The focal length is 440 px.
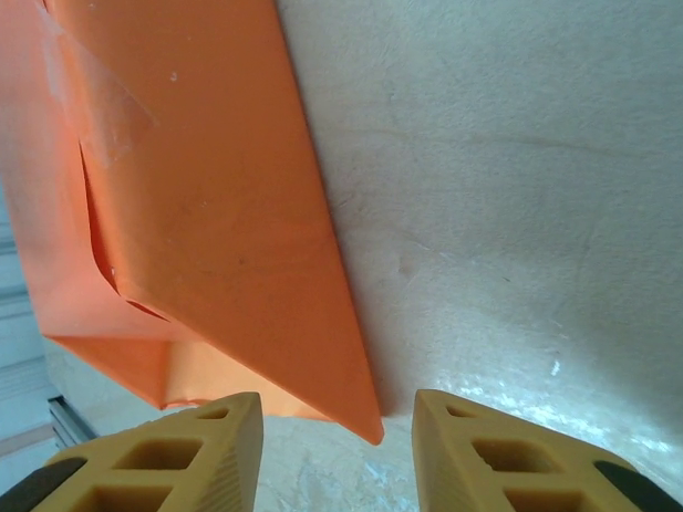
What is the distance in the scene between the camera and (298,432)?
190 mm

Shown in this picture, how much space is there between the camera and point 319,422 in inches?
7.03

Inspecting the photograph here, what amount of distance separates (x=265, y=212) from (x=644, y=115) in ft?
0.31

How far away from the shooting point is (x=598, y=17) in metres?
0.09

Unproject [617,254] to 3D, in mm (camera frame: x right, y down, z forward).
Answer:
(59, 0, 93)

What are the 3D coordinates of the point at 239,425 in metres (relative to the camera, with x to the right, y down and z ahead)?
(-0.018, 0.030, 0.076)

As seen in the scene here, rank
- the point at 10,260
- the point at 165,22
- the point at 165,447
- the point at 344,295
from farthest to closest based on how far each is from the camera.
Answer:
the point at 10,260 > the point at 344,295 > the point at 165,22 > the point at 165,447

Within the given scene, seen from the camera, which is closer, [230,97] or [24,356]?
[230,97]

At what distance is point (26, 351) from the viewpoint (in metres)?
0.65

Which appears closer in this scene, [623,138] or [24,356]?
[623,138]

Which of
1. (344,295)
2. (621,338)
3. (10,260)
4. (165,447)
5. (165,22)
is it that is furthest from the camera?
(10,260)

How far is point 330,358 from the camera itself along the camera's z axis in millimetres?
137

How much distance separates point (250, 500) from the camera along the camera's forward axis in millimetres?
86

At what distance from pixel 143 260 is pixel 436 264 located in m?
0.08

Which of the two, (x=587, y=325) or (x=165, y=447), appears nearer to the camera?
(x=165, y=447)

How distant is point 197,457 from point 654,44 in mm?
109

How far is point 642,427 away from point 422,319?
5.8cm

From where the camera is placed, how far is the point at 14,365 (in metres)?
0.64

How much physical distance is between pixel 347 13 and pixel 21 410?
2.574ft

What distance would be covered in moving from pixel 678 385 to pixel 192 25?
0.495 ft

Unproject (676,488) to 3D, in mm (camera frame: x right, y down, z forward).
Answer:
(70, 49, 92)

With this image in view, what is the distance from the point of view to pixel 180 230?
113 mm

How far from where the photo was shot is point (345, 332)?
14.3 centimetres
